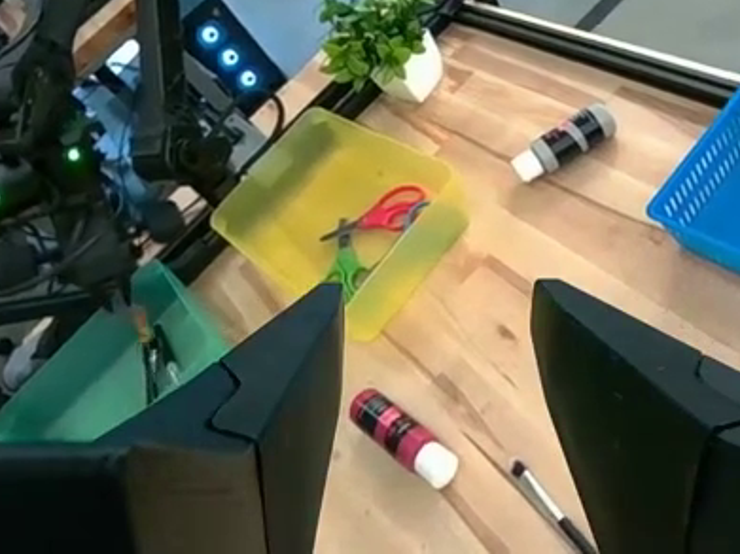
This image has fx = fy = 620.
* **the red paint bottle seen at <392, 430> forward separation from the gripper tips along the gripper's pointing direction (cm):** 29.5
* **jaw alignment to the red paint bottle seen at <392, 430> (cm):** left 1.1, down 27.5
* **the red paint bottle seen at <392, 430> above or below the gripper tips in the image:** below
